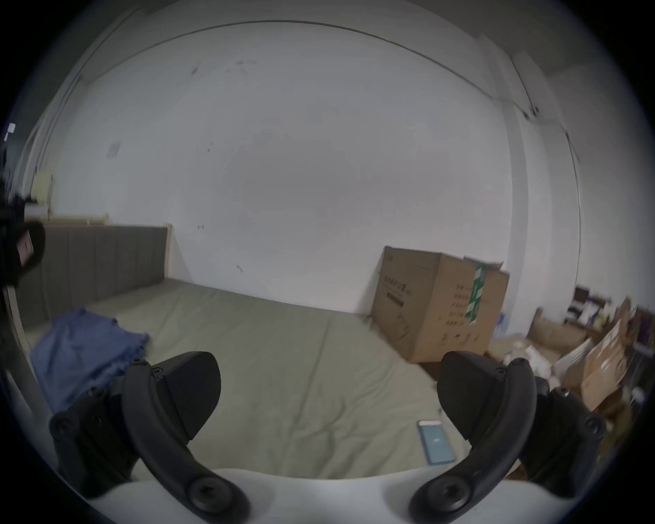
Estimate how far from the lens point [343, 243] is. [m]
1.251 m
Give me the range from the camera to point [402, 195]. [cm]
125.1 cm
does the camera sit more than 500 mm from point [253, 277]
yes
